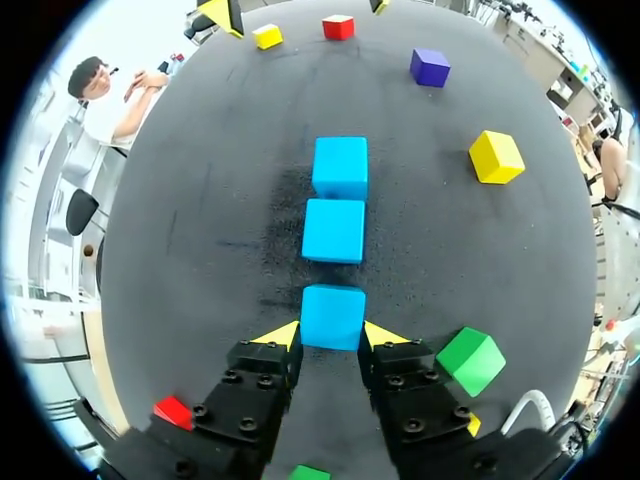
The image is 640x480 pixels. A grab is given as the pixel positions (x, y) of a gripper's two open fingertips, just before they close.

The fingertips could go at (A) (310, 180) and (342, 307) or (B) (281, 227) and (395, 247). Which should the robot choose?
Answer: B

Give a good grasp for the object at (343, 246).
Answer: [[294, 233], [380, 240]]

